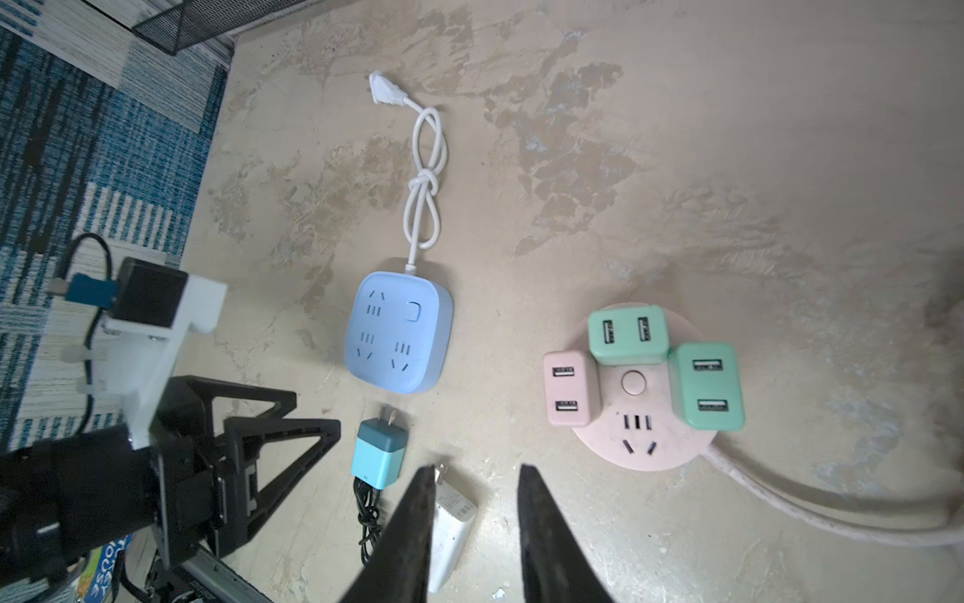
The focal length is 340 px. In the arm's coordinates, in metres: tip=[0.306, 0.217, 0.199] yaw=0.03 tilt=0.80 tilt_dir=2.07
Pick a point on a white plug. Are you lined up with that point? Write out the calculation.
White plug: at (453, 526)
Going straight down, the gripper lands at: (574, 429)
Error right in the image ≈ -0.094 m
Error up in the image ≈ -0.070 m
Image right, in the arm's axes = (cos(yaw), sin(yaw)) = (cos(0.03), sin(0.03)) = (1.000, 0.030)
Image up, in the arm's axes = (-sin(yaw), cos(yaw)) = (-0.030, 1.000)
Move = error right × image right + error up × image up = -0.094 × (1.000, 0.030) + (-0.070) × (-0.030, 1.000) = (-0.092, -0.073) m
New position = tip + move = (0.306, 0.217) + (-0.092, -0.073) = (0.214, 0.144) m
Distance to move = √((-0.092)² + (-0.073)²) = 0.117 m
Lined up (within 0.02 m)? 0.117 ≥ 0.02, so no
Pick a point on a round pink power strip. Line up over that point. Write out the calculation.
Round pink power strip: at (632, 443)
Going straight down, the gripper lands at: (574, 429)
Error right in the image ≈ 0.037 m
Error up in the image ≈ -0.006 m
Image right, in the arm's axes = (cos(yaw), sin(yaw)) = (cos(0.03), sin(0.03)) = (1.000, 0.030)
Image up, in the arm's axes = (-sin(yaw), cos(yaw)) = (-0.030, 1.000)
Move = error right × image right + error up × image up = 0.037 × (1.000, 0.030) + (-0.006) × (-0.030, 1.000) = (0.037, -0.005) m
New position = tip + move = (0.306, 0.217) + (0.037, -0.005) = (0.343, 0.212) m
Distance to move = √(0.037² + (-0.005)²) = 0.037 m
Lined up before the move (within 0.02 m)? 0.037 ≥ 0.02, so no
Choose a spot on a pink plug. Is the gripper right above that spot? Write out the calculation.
Pink plug: at (568, 388)
Going straight down, the gripper lands at: (574, 429)
Error right in the image ≈ 0.006 m
Error up in the image ≈ 0.026 m
Image right, in the arm's axes = (cos(yaw), sin(yaw)) = (cos(0.03), sin(0.03)) = (1.000, 0.030)
Image up, in the arm's axes = (-sin(yaw), cos(yaw)) = (-0.030, 1.000)
Move = error right × image right + error up × image up = 0.006 × (1.000, 0.030) + 0.026 × (-0.030, 1.000) = (0.005, 0.026) m
New position = tip + move = (0.306, 0.217) + (0.005, 0.026) = (0.311, 0.243) m
Distance to move = √(0.005² + 0.026²) = 0.026 m
Lined up (within 0.02 m)? 0.026 ≥ 0.02, so no
